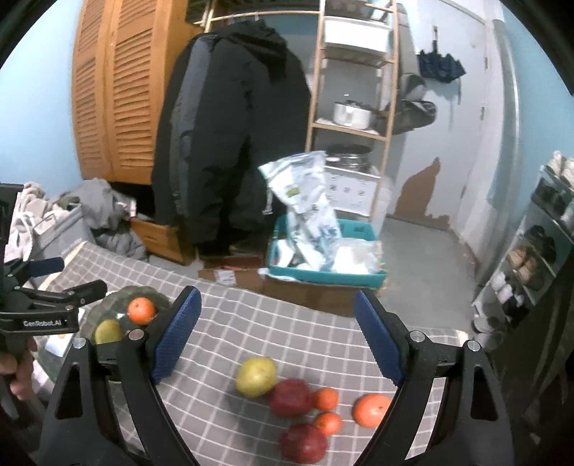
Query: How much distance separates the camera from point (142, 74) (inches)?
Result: 21.7in
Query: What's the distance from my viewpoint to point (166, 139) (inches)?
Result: 24.5in
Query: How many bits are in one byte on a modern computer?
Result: Eight bits
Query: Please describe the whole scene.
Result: Several pieces of fruit are spread over a table with a checked cloth, and a few more are on a dark plate at the left. Black gripper parts show at the bottom and left edge. Behind the table are hanging dark jackets, a shelf unit, a teal crate and a rack of shoes.
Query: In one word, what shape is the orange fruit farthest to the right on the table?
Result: Round
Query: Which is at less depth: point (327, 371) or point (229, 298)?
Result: point (327, 371)
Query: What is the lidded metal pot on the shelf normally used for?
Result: Cooking food
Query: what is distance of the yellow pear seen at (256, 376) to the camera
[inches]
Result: 11.3in
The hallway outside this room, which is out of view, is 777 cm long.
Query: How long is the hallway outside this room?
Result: 777 cm
